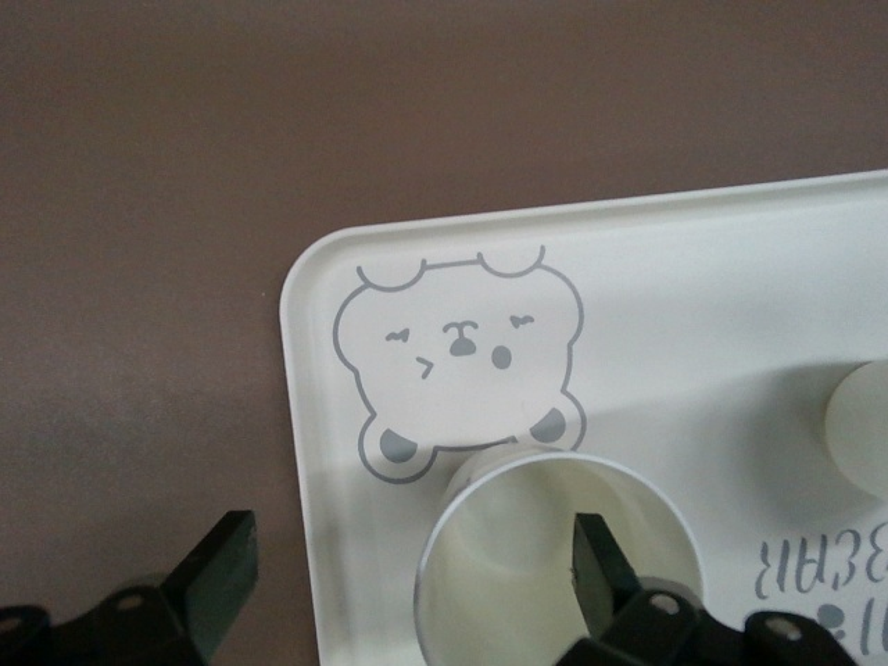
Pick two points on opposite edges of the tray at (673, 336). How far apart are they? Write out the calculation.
True size ≈ 22.1 cm
Edge pixels: (293, 420), (822, 417)
Size in pixels = sqrt((822 - 293)^2 + (420 - 417)^2) = 529 px
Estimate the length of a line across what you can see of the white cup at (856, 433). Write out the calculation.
True size ≈ 4.7 cm
Edge pixels: (856, 369), (856, 484)
Size in pixels = 484 - 369 = 115 px
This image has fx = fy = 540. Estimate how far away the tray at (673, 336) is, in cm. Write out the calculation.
Distance from the camera = focal length * true size / size in pixels = 540 * 22.1 / 529 = 22.6 cm
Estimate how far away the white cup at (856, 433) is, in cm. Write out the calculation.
Distance from the camera = focal length * true size / size in pixels = 540 * 4.7 / 115 = 22.1 cm
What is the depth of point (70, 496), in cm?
21.8
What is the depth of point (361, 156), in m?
0.228
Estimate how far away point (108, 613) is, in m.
0.101
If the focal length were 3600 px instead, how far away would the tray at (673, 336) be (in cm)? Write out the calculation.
Distance from the camera = focal length * true size / size in pixels = 3600 * 22.1 / 529 = 150.4 cm
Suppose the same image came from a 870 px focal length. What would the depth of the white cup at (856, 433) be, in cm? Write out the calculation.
Distance from the camera = focal length * true size / size in pixels = 870 * 4.7 / 115 = 35.6 cm
